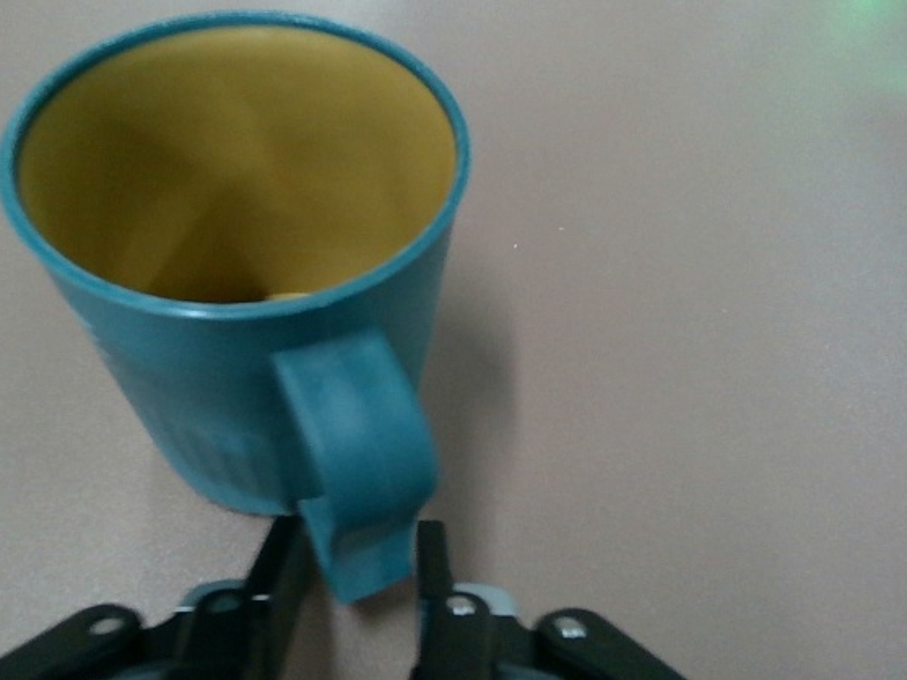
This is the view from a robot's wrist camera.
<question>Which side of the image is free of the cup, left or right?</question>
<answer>right</answer>
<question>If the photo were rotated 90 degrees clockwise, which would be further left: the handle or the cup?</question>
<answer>the handle</answer>
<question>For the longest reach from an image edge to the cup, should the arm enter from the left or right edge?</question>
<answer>right</answer>
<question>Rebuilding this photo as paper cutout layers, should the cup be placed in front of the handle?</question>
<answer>no</answer>
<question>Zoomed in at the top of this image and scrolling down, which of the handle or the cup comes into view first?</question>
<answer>the cup</answer>
